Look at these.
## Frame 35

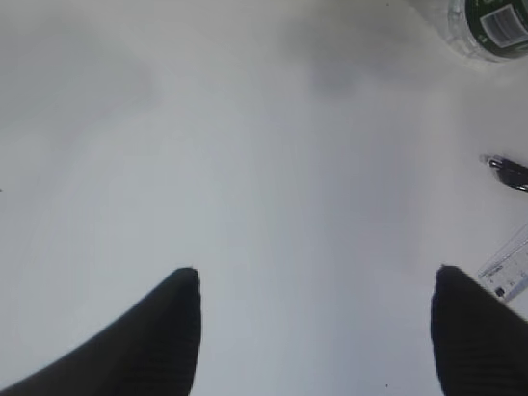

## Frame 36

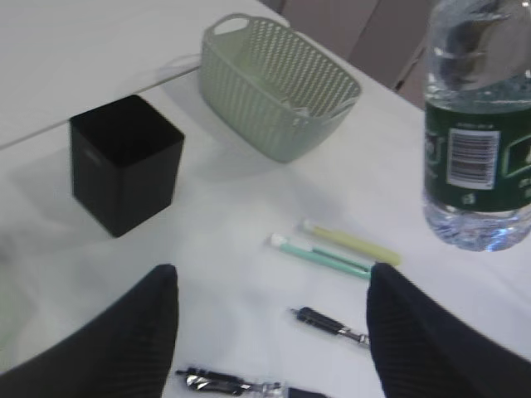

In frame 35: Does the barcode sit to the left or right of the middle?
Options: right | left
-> right
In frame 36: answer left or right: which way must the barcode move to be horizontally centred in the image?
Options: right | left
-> left
